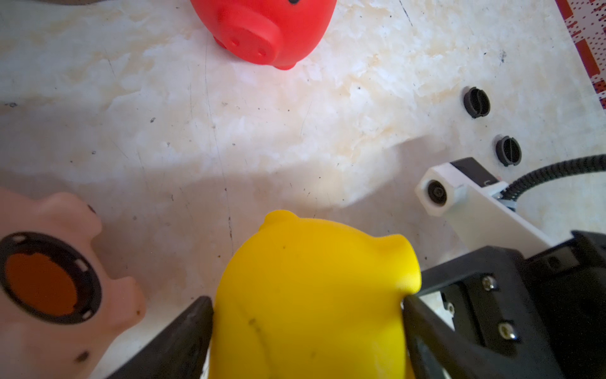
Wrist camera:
Distance from the claw tips to the red piggy bank is estimated at 14 centimetres.
